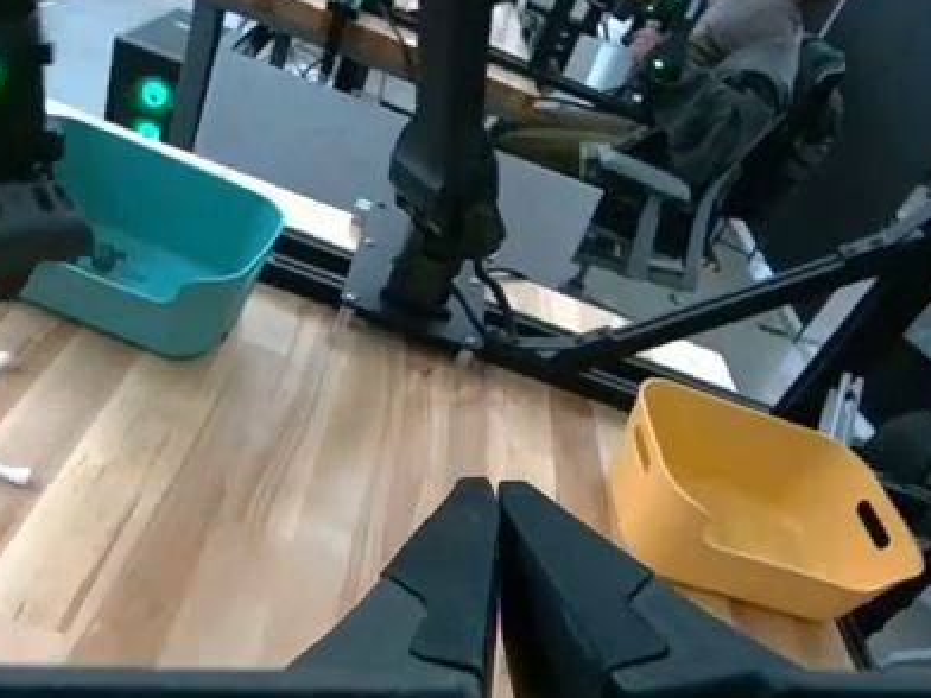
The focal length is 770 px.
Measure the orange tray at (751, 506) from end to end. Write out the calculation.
Real size ~ 20.9 cm
Endpoints: (614, 463), (923, 565)
Size in the image = sqrt((923 - 614)**2 + (565 - 463)**2) = 325 px
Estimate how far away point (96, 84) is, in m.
2.83
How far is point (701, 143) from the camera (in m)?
1.84
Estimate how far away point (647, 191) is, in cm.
193.2
